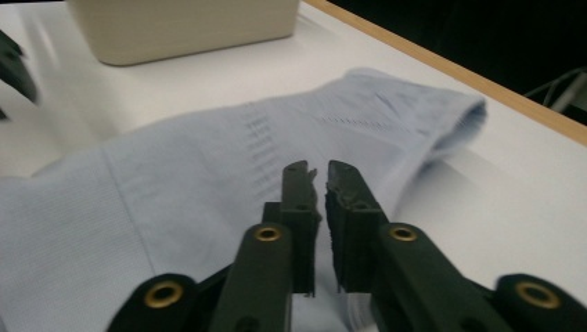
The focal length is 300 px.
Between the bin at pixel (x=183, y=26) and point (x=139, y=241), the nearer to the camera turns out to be point (x=139, y=241).
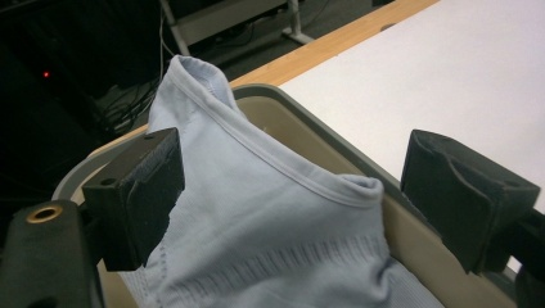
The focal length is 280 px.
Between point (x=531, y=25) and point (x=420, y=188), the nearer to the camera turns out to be point (x=420, y=188).
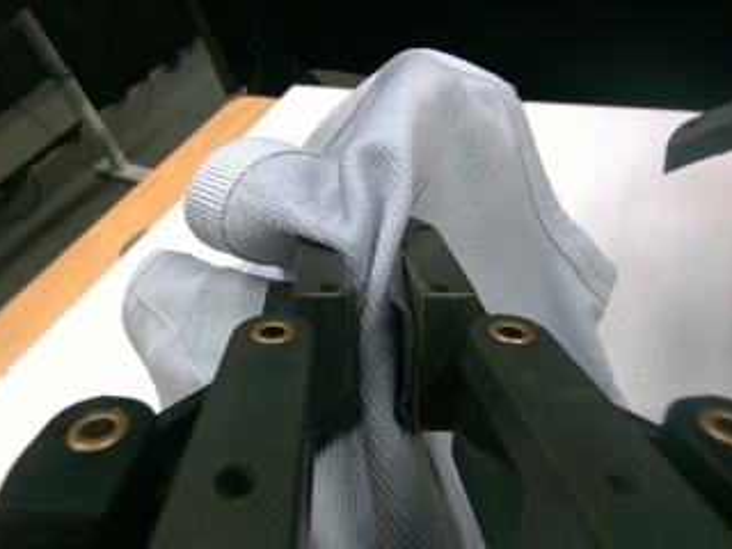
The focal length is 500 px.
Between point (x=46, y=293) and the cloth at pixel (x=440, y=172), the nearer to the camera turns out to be the cloth at pixel (x=440, y=172).
